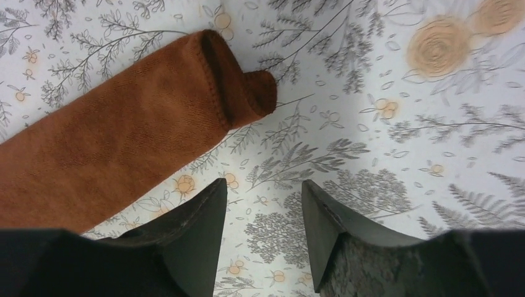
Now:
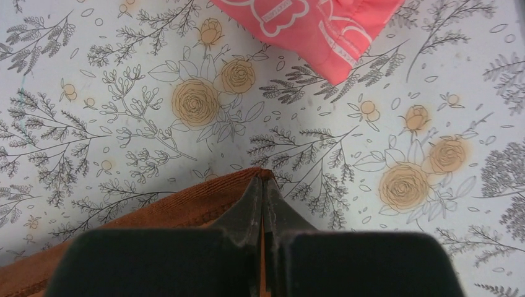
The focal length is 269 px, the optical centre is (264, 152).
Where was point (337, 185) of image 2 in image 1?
[362, 40]
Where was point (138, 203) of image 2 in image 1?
[140, 42]
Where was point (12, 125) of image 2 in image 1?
out of view
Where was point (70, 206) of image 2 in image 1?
[69, 41]
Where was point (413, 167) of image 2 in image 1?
[454, 25]
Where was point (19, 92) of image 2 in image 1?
out of view
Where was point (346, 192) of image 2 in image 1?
[370, 49]
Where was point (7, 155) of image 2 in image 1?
out of view
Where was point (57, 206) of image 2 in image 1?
[56, 39]
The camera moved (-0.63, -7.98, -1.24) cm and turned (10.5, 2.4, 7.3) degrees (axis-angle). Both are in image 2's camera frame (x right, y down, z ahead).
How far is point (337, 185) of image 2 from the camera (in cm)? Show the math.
In image 1: (362, 40)
Lens distortion: small
Corrected for the turn = (362, 40) rotated by (-10.5, -2.4, -7.3) degrees = (333, 85)
Disparity in y = 85 − 185 = -100 px
Pixels from centre = 85 − 152 = -67 px
Depth = (focal length × move down − pixels from centre × move ahead) / disparity = (269 × (-7.98) − (-67) × (-1.24)) / (-100) = (-2146.62 − 83.08) / (-100) = -2229.7 / (-100) = 22.3 cm
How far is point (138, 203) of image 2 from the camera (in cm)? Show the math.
In image 1: (140, 42)
Lens distortion: small
Corrected for the turn = (140, 42) rotated by (-10.5, -2.4, -7.3) degrees = (123, 111)
Disparity in y = 111 − 203 = -92 px
Pixels from centre = 111 − 152 = -41 px
Depth = (focal length × move down − pixels from centre × move ahead) / disparity = (269 × (-7.98) − (-41) × (-1.24)) / (-92) = (-2146.62 − 50.84) / (-92) = -2197.46 / (-92) = 23.9 cm
